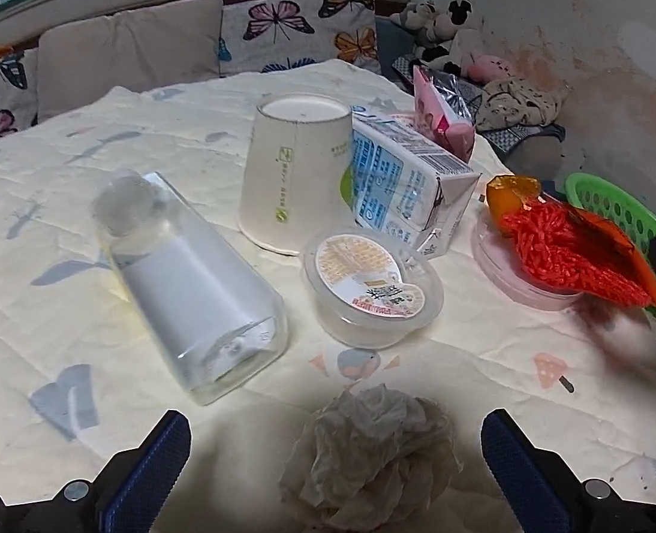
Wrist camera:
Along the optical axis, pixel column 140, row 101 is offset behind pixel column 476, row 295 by 20.7cm.
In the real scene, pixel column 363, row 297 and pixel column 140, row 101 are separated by 44.8cm, point to point.
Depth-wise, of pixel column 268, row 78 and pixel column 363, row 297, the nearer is pixel column 363, row 297.
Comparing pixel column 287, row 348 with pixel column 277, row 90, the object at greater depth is pixel column 277, row 90.
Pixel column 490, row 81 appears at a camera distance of 104.3cm.
